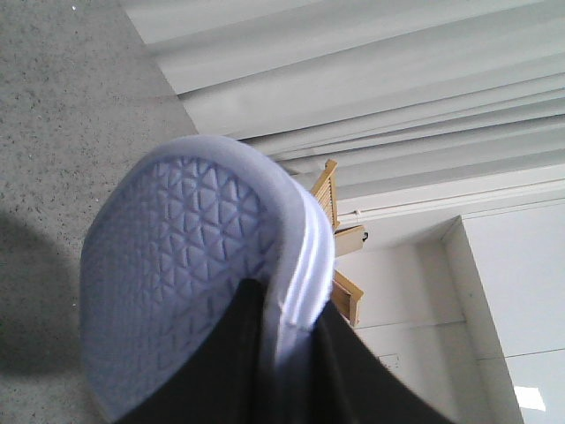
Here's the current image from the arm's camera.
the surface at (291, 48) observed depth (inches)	28
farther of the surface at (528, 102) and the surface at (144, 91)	surface at (528, 102)
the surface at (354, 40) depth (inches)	28
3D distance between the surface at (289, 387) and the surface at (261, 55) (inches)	27
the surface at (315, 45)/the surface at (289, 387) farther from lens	surface at (315, 45)
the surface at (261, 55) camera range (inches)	28
